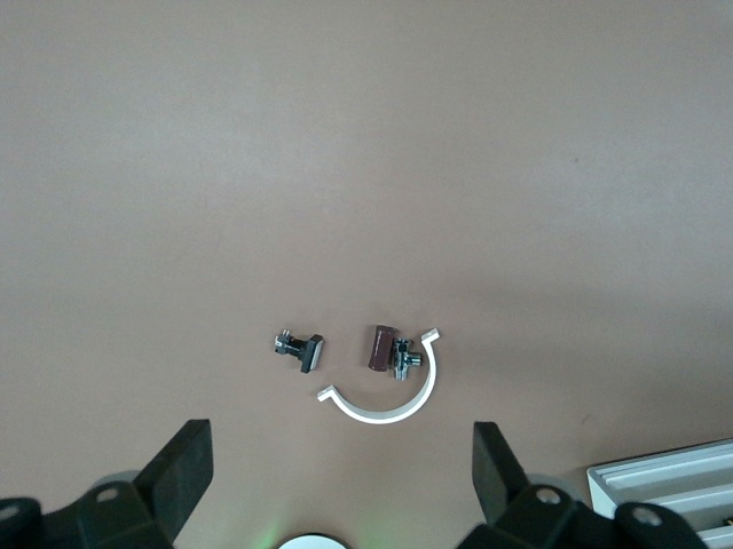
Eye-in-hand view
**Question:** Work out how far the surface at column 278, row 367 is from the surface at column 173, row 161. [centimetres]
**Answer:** Close to 32.5 centimetres.

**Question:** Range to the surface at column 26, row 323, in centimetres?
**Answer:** I'd estimate 64.2 centimetres.

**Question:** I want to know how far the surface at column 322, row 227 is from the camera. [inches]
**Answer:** Roughly 24.5 inches.

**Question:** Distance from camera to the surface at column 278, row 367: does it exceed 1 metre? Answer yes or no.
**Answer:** No

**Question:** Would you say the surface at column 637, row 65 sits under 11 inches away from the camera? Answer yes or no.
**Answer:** No

